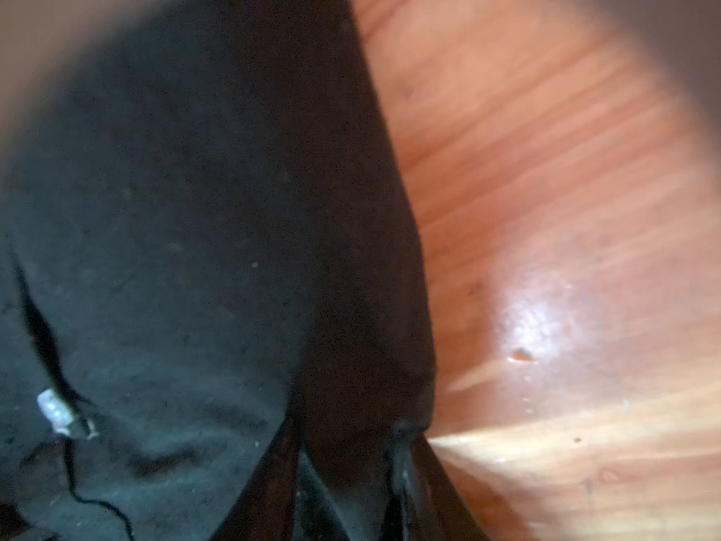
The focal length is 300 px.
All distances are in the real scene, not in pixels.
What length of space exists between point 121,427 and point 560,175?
6.19 inches

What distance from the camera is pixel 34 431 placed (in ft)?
0.405

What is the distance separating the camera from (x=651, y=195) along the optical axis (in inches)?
2.48

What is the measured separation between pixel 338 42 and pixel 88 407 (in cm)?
14.4

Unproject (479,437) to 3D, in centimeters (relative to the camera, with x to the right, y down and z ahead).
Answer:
(3.5, 4.6, 9.3)

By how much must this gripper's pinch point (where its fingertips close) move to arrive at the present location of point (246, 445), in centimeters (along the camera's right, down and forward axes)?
(-3.6, 0.7, 0.7)

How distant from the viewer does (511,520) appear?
0.336 ft

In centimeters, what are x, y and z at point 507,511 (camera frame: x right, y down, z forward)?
(4.7, 7.2, 10.1)

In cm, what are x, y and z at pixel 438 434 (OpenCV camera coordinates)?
(2.4, 4.7, 9.6)

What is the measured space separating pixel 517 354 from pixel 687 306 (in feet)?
0.116

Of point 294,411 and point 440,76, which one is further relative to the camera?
point 294,411

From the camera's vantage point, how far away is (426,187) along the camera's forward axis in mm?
71

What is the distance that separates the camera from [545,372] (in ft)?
0.267

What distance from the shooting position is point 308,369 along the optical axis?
0.090 m

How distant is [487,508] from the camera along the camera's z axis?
0.103m

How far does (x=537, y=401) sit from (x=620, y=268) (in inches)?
1.50

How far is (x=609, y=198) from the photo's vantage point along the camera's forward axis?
6.5 centimetres

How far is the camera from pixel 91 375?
103 millimetres

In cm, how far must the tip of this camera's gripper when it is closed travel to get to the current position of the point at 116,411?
8.7

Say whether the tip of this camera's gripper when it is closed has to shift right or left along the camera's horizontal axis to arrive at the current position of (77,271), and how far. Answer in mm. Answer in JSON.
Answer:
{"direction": "left", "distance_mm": 80}

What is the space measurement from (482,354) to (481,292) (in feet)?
0.057

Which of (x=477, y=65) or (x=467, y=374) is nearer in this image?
(x=477, y=65)

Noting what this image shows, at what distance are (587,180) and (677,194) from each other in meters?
0.016

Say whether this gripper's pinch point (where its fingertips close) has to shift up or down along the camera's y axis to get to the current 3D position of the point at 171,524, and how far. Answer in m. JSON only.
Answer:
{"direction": "down", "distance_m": 0.048}

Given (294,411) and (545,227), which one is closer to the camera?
(545,227)
